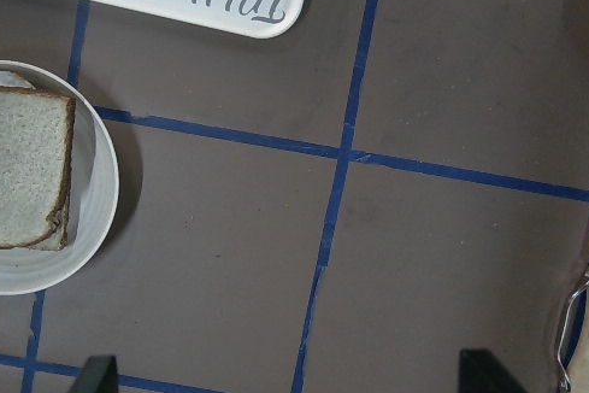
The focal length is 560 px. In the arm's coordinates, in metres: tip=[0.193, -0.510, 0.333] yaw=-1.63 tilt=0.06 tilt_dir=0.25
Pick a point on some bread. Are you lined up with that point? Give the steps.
Bread: at (1, 138)
Going straight down, the gripper lands at: (265, 214)
Offset right in the picture ~ -0.215 m
Offset up in the picture ~ 0.072 m
Picture right, in the arm's axes = (cos(yaw), sin(yaw)) = (cos(-1.63), sin(-1.63)) = (-0.059, -0.998)
Picture up, in the arm's axes = (-sin(yaw), cos(yaw)) = (0.998, -0.059)
Move = offset right * picture right + offset up * picture up = -0.215 * (-0.059, -0.998) + 0.072 * (0.998, -0.059) = (0.085, 0.210) m
New position = tip + move = (0.193, -0.510) + (0.085, 0.210) = (0.278, -0.300) m
Distance to move = sqrt(0.085**2 + 0.210**2) = 0.227 m
Lined up (within 0.02 m)? 0.227 >= 0.02, so no
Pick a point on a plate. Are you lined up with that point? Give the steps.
Plate: at (4, 271)
Going straight down, the gripper lands at: (265, 214)
Offset right in the picture ~ -0.236 m
Offset up in the picture ~ -0.047 m
Picture right, in the arm's axes = (cos(yaw), sin(yaw)) = (cos(-1.63), sin(-1.63)) = (-0.059, -0.998)
Picture up, in the arm's axes = (-sin(yaw), cos(yaw)) = (0.998, -0.059)
Move = offset right * picture right + offset up * picture up = -0.236 * (-0.059, -0.998) + (-0.047) * (0.998, -0.059) = (-0.033, 0.238) m
New position = tip + move = (0.193, -0.510) + (-0.033, 0.238) = (0.160, -0.272) m
Distance to move = sqrt((-0.033)**2 + 0.238**2) = 0.240 m
Lined up (within 0.02 m)? 0.240 >= 0.02, so no
